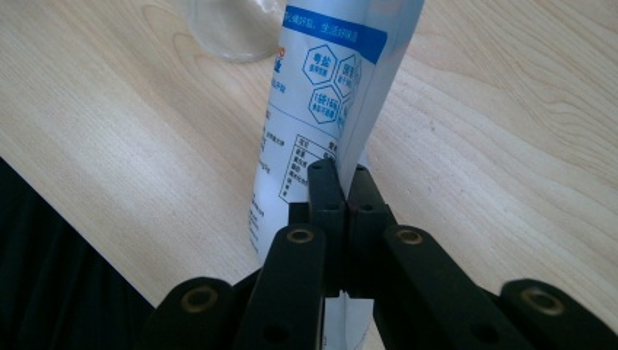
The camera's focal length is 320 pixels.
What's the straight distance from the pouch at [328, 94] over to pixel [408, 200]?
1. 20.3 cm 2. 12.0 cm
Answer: 2
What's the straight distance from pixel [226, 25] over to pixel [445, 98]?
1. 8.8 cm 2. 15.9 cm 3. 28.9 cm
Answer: 2
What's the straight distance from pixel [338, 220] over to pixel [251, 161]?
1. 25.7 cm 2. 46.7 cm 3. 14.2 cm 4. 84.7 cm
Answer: 3
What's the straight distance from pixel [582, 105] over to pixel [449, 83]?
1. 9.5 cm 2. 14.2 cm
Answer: 1
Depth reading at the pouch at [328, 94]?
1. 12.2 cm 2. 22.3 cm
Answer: 1
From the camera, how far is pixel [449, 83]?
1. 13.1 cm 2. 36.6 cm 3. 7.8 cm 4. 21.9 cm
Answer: 4
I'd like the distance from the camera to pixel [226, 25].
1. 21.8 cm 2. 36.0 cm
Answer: 1
